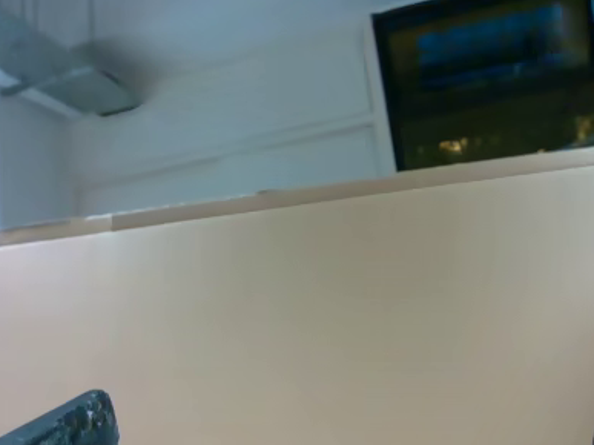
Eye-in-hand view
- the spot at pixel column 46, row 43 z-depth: 239.5 cm
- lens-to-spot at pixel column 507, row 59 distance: 253.8 cm
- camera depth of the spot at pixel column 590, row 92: 238.7 cm
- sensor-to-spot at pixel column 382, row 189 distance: 87.7 cm
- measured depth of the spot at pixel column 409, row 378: 80.8 cm
